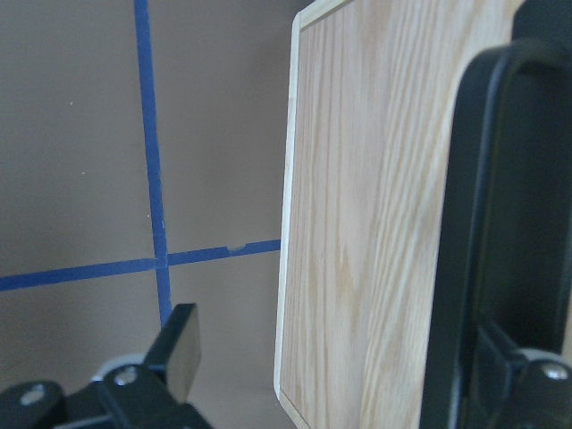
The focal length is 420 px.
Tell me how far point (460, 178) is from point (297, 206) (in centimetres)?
22.0

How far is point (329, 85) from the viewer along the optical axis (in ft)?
0.953

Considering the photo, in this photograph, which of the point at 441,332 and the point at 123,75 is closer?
the point at 441,332

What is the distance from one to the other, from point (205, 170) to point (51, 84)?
0.120 metres

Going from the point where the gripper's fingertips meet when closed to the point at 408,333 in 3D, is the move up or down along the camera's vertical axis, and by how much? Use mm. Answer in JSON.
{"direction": "down", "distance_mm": 24}

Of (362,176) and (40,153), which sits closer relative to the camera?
(362,176)

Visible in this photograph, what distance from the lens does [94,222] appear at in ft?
1.017

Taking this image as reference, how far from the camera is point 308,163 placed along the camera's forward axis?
323 mm

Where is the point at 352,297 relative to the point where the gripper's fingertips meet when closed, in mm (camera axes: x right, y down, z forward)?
(26, 15, 107)

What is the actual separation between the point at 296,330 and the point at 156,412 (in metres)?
0.271

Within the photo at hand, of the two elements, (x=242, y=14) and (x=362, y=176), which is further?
(x=242, y=14)

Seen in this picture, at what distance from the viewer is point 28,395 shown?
0.091 m

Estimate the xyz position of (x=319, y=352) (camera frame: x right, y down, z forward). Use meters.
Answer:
(0.019, 0.103, 0.310)

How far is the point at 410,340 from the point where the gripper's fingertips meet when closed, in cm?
7.9

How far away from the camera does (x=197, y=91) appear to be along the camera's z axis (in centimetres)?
32.6

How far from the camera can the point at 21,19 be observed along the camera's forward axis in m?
0.273

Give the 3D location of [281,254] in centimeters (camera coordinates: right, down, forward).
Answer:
(-1.1, 3.7, 37.4)

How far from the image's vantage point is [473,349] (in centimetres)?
12.7

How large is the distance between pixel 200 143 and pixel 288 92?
87 mm

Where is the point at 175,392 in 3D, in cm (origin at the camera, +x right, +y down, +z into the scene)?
(-3.2, 4.8, 11.2)

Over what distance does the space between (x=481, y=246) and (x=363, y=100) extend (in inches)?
5.85

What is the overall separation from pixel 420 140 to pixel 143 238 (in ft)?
0.730

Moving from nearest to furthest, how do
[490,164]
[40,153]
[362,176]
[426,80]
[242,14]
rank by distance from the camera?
1. [490,164]
2. [426,80]
3. [362,176]
4. [40,153]
5. [242,14]

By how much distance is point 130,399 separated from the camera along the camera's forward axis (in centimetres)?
9.2

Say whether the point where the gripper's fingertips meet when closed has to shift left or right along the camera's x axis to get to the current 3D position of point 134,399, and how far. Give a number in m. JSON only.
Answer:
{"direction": "left", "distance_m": 0.046}

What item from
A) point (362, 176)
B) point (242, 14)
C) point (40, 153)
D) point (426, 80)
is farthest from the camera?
point (242, 14)

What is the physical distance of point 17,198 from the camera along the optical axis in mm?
288
